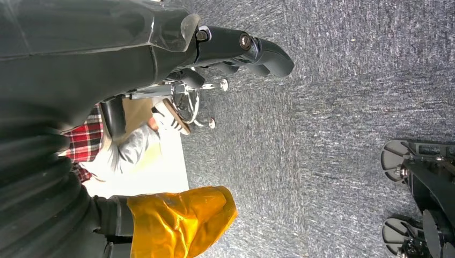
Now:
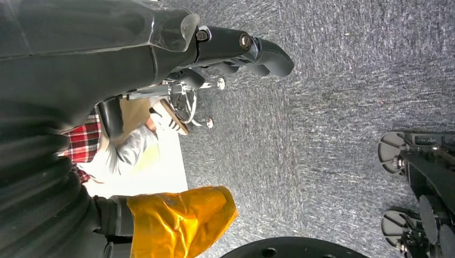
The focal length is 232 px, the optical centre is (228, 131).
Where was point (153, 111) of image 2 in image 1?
[156, 111]
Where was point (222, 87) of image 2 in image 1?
[225, 88]
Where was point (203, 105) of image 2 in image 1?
[206, 105]
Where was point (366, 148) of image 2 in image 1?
[369, 155]
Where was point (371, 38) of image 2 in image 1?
[377, 45]
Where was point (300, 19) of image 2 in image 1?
[305, 23]
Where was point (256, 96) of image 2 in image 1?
[259, 98]
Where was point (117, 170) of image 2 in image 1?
[118, 169]
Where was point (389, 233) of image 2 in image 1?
[390, 240]
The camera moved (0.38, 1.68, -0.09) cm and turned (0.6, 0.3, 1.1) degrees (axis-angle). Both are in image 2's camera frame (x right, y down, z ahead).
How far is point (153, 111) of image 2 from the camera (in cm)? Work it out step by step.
Match in image 1: (156, 111)
Lens distortion: small
Corrected for the turn = (156, 111) rotated by (-0.6, -0.3, -1.1) degrees = (154, 115)
Shift in y = 115 - 111 = 4 px, too small to triangulate
Estimated depth: about 117.4 cm
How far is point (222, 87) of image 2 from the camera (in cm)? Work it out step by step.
Match in image 1: (225, 88)
Lens distortion: small
Corrected for the turn = (225, 88) rotated by (-0.6, -0.3, -1.1) degrees = (223, 91)
Shift in y = 91 - 87 = 4 px, too small to triangulate
Estimated depth: about 99.3 cm
